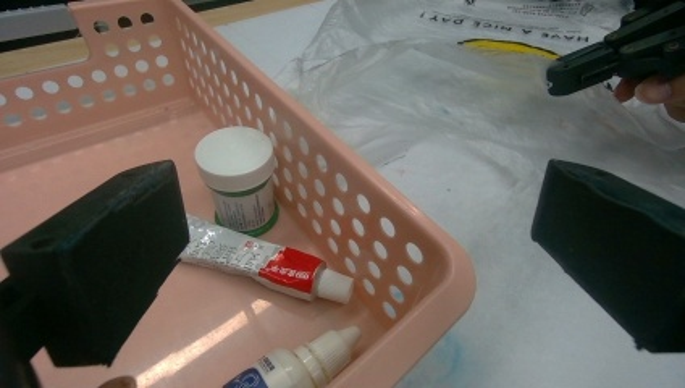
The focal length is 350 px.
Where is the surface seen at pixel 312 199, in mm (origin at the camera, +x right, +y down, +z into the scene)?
(-16, 3, 187)

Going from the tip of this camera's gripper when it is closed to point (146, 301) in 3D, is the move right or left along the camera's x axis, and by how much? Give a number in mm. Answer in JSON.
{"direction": "left", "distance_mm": 44}

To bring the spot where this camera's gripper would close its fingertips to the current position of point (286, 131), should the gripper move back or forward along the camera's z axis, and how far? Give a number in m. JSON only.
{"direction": "forward", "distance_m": 0.073}

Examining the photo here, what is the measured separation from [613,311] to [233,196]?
0.535 feet

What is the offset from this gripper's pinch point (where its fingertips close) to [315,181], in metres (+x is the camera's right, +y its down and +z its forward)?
(-0.018, -0.002, 0.068)

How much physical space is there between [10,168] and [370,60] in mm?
312

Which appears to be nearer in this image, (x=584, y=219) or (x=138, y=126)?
(x=584, y=219)

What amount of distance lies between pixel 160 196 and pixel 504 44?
0.45 metres

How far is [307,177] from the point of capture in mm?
181

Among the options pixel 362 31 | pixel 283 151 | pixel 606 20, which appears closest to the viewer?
pixel 283 151

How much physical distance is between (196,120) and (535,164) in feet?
0.90

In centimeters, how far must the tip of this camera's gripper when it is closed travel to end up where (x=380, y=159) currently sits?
16.6

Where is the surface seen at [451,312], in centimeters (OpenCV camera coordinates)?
(3.3, 3.6, 10.6)

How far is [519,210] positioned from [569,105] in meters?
0.17

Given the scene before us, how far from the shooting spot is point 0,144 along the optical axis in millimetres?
243

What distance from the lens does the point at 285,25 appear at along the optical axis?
1.371 feet

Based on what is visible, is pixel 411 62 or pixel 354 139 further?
pixel 411 62

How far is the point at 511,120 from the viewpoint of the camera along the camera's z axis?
31.4 centimetres

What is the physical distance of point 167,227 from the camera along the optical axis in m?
0.08

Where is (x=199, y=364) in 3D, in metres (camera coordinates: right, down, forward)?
(-0.068, 0.080, 0.165)

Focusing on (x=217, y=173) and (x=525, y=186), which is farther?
(x=525, y=186)

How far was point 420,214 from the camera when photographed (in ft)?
0.42

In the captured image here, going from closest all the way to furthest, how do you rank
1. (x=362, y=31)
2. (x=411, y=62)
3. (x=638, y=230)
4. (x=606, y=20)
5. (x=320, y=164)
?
(x=638, y=230), (x=320, y=164), (x=411, y=62), (x=362, y=31), (x=606, y=20)

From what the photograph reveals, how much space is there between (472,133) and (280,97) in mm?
188

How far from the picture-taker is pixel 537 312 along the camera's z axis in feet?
0.64

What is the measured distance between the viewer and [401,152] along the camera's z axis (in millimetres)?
277

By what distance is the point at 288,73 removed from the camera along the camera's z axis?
344 millimetres
